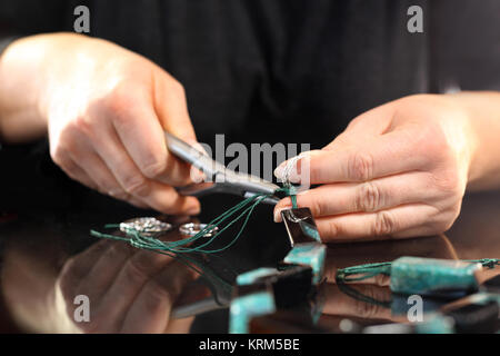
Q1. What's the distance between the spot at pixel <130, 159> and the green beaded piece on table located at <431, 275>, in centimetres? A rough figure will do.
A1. 21 centimetres

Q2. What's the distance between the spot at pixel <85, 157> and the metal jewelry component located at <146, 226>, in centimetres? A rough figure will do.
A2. 7 centimetres

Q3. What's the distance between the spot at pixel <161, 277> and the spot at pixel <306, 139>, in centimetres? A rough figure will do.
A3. 26 centimetres

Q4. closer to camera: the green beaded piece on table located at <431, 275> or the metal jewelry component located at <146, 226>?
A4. the green beaded piece on table

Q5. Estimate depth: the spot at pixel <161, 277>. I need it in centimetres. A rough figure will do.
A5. 35 centimetres

